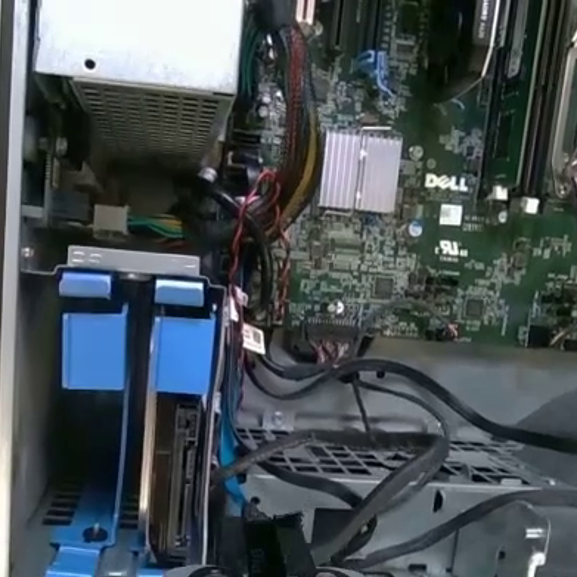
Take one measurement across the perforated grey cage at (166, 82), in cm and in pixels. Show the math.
Actual size ≈ 5.1 cm
Edges: (71, 82), (236, 82)
Size in pixels = 236 - 71 = 165 px
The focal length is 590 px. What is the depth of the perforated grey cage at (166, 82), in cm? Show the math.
Depth = focal length × actual size / size in pixels = 590 × 5.1 / 165 = 18.2 cm
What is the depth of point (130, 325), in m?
0.204
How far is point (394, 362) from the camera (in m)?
0.355
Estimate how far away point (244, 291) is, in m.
0.294
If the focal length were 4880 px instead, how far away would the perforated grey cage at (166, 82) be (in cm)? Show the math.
Depth = focal length × actual size / size in pixels = 4880 × 5.1 / 165 = 150.8 cm
